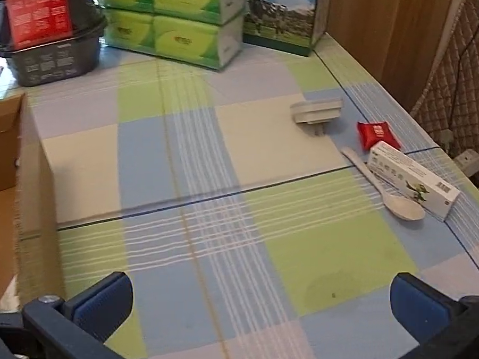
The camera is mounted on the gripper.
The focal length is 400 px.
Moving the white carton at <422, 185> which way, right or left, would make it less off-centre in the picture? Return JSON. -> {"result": "left"}
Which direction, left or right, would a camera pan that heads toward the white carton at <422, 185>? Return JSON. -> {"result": "right"}
